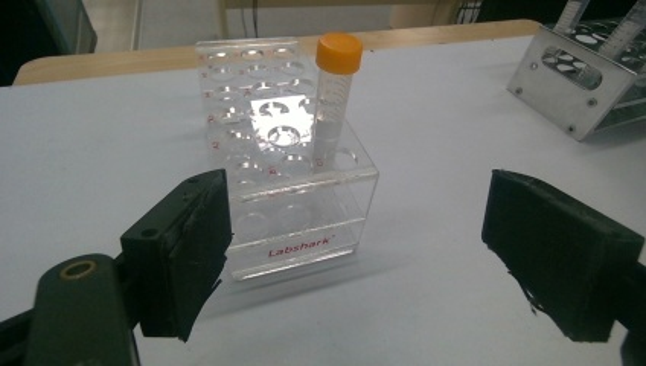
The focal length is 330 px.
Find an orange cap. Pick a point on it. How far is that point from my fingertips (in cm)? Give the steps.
Where the fingertips would meet: pixel (352, 188), depth ~ 11.2 cm
Orange cap: pixel (340, 49), depth ~ 14.5 cm
Ahead = object depth - fingertip depth = 14.5 - 11.2 = 3.3 cm
Right of the fingertips ~ -0.2 cm
Down from the fingertips ~ -6.1 cm
Distance = sqrt(ahead**2 + right**2 + down**2) = sqrt(3.3**2 + (-0.2)**2 + (-6.1)**2) = 6.9 cm
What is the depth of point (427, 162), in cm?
28.2
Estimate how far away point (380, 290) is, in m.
0.198
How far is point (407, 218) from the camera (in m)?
0.238
